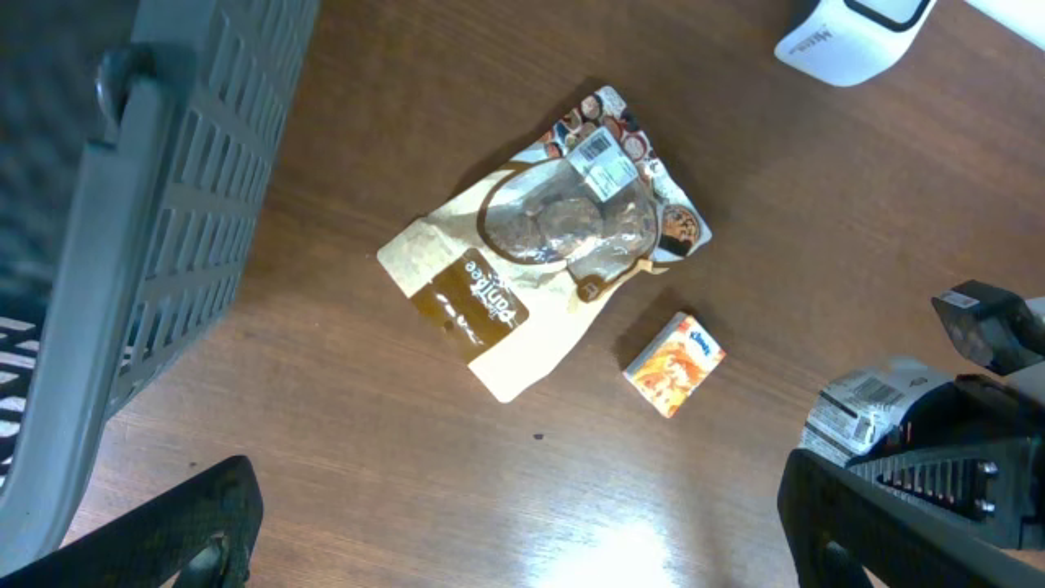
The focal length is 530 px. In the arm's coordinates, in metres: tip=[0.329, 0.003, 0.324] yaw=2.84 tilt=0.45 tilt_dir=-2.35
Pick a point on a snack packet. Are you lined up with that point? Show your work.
Snack packet: at (510, 267)
Where the gripper would land: (434, 313)
Offset right in the image ≈ 0.057 m
Offset up in the image ≈ 0.036 m
Image right, in the arm's axes = (cos(yaw), sin(yaw)) = (cos(2.84), sin(2.84)) = (-0.955, 0.297)
Image up, in the arm's axes = (-sin(yaw), cos(yaw)) = (-0.297, -0.955)
Move = offset right · image right + offset up · image up = 0.057 · (-0.955, 0.297) + 0.036 · (-0.297, -0.955) = (-0.065, -0.017) m
Goal = tip + move = (0.329, 0.003) + (-0.065, -0.017) = (0.264, -0.014) m
Length of the move = √((-0.065)² + (-0.017)²) = 0.067 m
Lined up (within 0.02 m)? 0.067 ≥ 0.02, so no
